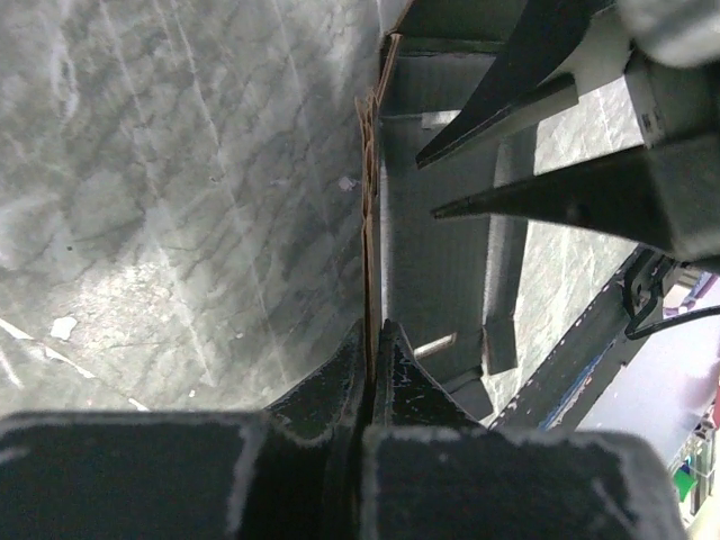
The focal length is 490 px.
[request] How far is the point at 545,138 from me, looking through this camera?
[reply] Around 26.6 centimeters.
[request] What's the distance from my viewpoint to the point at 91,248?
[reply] Around 16.1 centimeters.
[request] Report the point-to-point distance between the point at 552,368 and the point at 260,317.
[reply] Around 25.5 centimeters.
